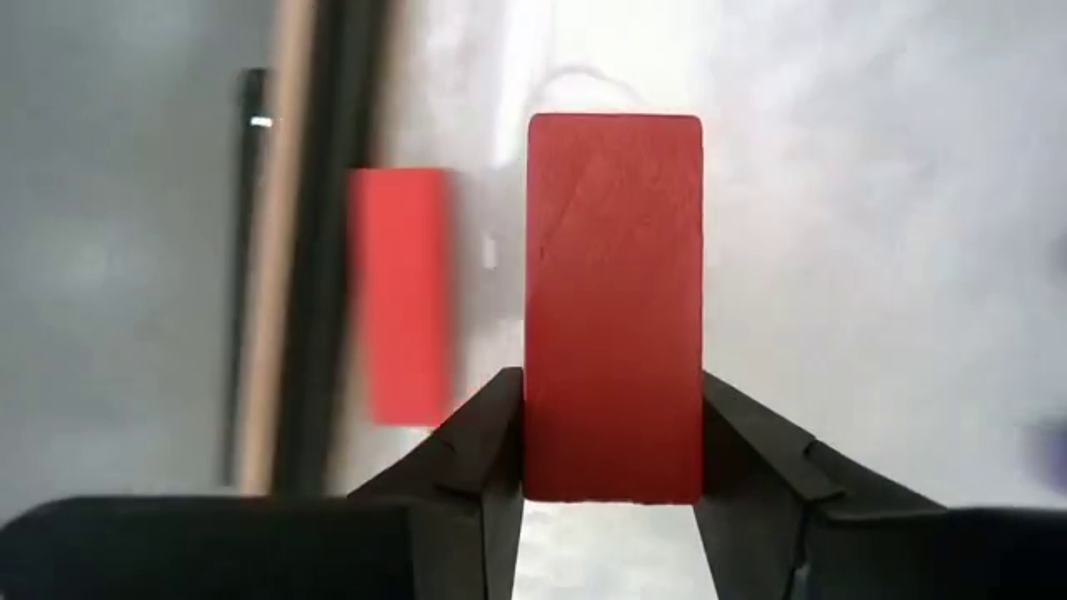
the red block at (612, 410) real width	1.1 in
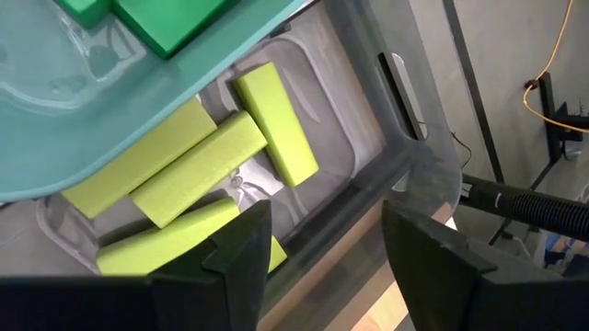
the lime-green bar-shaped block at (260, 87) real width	0.9 in
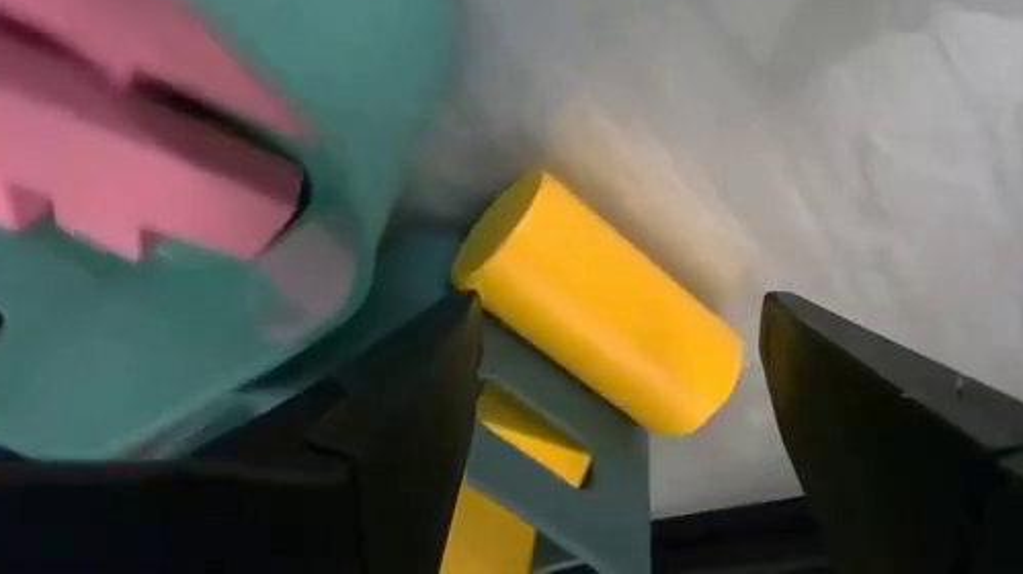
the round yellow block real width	1.1 in
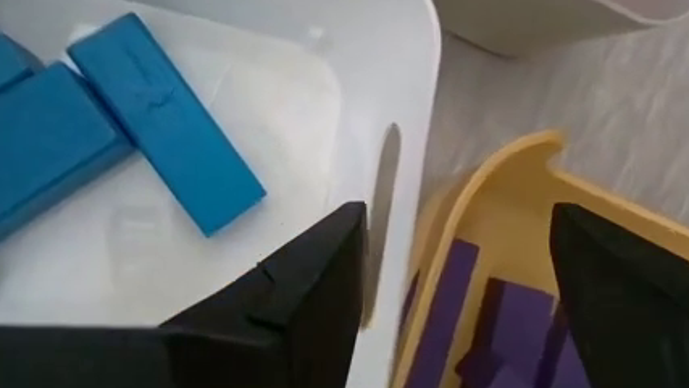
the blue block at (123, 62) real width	1.0 in
